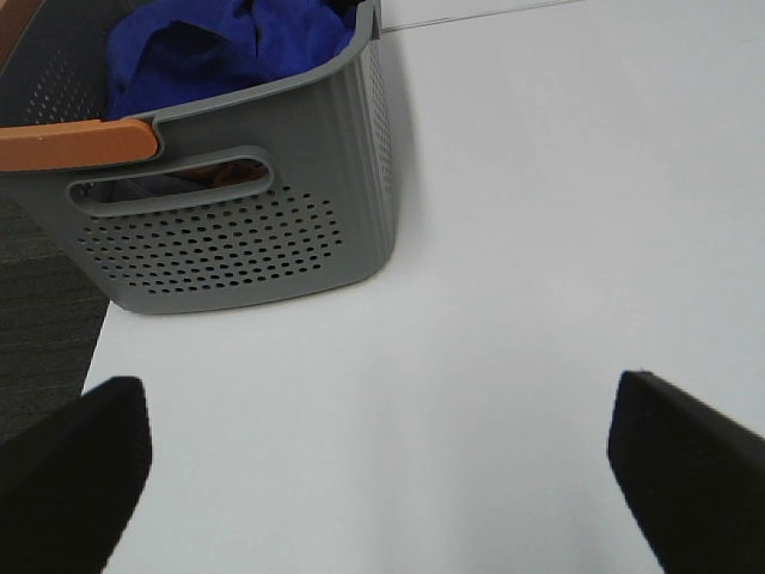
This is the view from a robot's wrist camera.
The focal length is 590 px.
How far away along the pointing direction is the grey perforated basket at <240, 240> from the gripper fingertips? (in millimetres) approximately 273 millimetres
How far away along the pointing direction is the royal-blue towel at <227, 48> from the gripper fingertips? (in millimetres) approximately 414 millimetres
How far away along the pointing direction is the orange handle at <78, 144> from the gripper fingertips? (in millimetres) approximately 213 millimetres
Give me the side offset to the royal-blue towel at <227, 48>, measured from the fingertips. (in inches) left: 4.7 inches
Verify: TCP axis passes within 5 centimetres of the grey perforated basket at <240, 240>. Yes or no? no
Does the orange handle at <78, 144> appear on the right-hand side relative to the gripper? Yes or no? no
